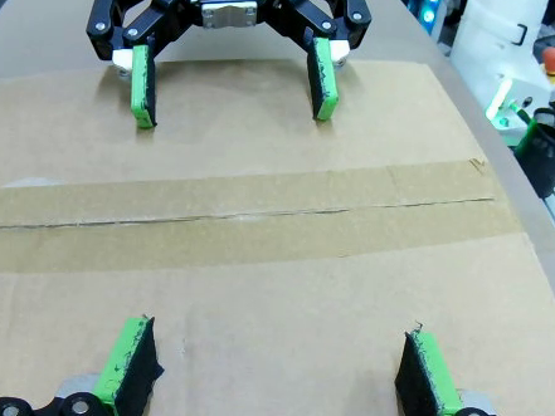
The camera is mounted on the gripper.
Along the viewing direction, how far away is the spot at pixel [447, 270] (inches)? Depth: 7.1in.
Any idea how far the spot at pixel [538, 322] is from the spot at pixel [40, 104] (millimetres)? Straight line: 277mm.
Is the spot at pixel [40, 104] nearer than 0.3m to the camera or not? Yes.
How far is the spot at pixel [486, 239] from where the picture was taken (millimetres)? 193mm, roughly.
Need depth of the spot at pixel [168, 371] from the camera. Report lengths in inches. About 5.7in.
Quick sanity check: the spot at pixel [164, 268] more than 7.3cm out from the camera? Yes.
